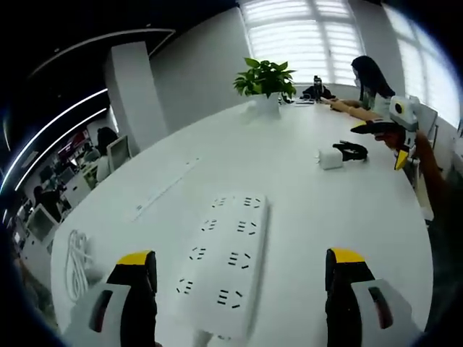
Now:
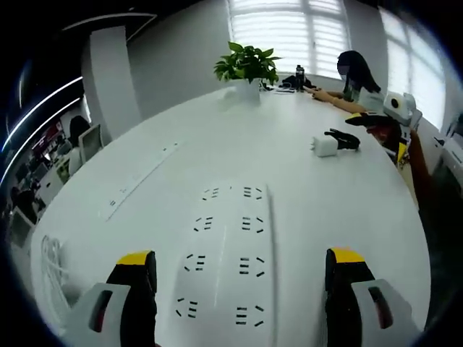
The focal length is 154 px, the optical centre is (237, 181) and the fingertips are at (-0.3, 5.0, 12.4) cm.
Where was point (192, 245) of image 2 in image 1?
[197, 241]
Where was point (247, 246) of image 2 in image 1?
[238, 244]
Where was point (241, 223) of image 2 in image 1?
[237, 226]
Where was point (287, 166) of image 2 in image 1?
[292, 179]
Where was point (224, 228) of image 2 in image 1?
[223, 229]
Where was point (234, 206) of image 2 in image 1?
[234, 212]
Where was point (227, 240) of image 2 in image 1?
[224, 238]
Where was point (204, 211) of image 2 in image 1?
[211, 215]
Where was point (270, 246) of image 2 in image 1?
[260, 246]
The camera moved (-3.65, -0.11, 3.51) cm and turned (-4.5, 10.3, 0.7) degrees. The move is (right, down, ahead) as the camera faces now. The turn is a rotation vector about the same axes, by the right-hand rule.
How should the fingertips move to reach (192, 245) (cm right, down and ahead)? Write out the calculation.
Match in image 1: (197, 241)
Lens distortion: small
Without the rotation = (197, 241) rotated by (4.5, -10.3, -0.7) degrees = (168, 231)
Shift in x = 168 − 192 = -24 px
Pixels from centre = 168 − 237 = -69 px
Depth = (focal length × move right − pixels from centre × move ahead) ÷ shift = (154 × (-3.65) − (-69) × 3.51) ÷ (-24) = (-562.1 − (-242.19)) ÷ (-24) = -319.91 ÷ (-24) = 13.3 cm
Right of the camera ≈ -4.4 cm
Down from the camera ≈ 6.1 cm
Offset = (right, down, depth) − fingertips = (-4.4, 6.1, 13.3) − (-0.3, 5.0, 12.4) = (-4.1, 1.1, 0.9) cm
Between the fingers? maybe
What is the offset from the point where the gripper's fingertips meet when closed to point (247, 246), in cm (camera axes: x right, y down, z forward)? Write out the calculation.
Match in image 1: (238, 244)
Lens distortion: small
Without the rotation = (238, 244) rotated by (4.5, -10.3, -0.7) degrees = (211, 231)
Shift in x = 211 − 247 = -36 px
Pixels from centre = 211 − 237 = -26 px
Depth = (focal length × move right − pixels from centre × move ahead) ÷ shift = (154 × (-3.65) − (-26) × 3.51) ÷ (-36) = (-562.1 − (-91.26)) ÷ (-36) = -470.84 ÷ (-36) = 13.1 cm
Right of the camera ≈ 0.8 cm
Down from the camera ≈ 6.0 cm
Offset = (right, down, depth) − fingertips = (0.8, 6.0, 13.1) − (-0.3, 5.0, 12.4) = (1.1, 1.0, 0.7) cm
Between the fingers? maybe
